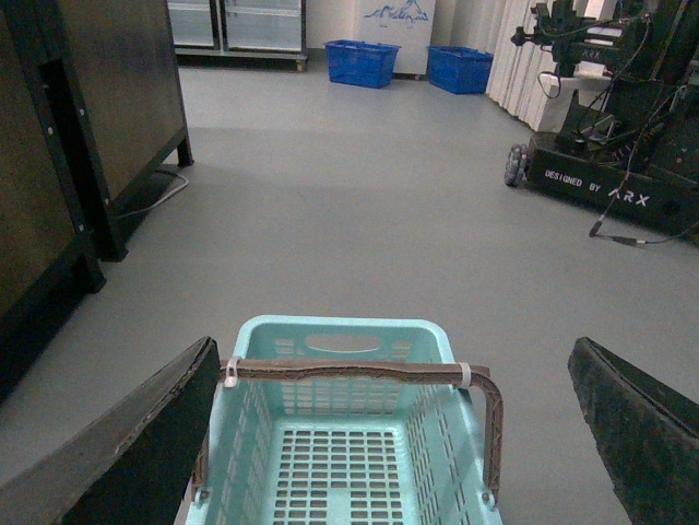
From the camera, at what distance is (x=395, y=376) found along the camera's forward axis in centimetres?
39.4

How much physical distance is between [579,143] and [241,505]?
1.484 m

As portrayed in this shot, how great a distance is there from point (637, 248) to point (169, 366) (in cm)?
144.4

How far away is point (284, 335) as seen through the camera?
0.612 metres

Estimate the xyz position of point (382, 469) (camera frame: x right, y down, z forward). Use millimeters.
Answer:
(49, 294, 636)

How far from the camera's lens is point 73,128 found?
0.864 m

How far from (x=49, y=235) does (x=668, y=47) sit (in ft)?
5.155

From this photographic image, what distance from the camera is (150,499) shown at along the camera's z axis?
74 millimetres

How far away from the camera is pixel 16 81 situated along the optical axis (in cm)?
73.2

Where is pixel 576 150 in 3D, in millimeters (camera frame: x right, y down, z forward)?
(760, -396, 1450)

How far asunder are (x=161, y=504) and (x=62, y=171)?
0.949 metres

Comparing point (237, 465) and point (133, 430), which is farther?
point (237, 465)

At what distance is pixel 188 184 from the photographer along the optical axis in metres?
1.439

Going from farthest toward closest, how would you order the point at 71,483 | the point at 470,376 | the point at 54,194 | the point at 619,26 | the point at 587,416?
1. the point at 619,26
2. the point at 54,194
3. the point at 470,376
4. the point at 587,416
5. the point at 71,483

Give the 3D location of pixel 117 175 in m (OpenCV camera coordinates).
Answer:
(-0.555, -0.223, 1.036)

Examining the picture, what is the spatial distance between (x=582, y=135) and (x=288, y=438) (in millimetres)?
1421

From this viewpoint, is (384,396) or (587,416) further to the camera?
(384,396)

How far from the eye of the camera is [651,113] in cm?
126.9

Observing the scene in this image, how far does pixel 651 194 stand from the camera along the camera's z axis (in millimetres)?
1283

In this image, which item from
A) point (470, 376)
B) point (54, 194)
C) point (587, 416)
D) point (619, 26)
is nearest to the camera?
point (587, 416)

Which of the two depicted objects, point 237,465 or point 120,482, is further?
point 237,465

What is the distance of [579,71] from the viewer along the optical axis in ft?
4.627

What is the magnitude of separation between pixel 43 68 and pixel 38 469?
3.296 feet
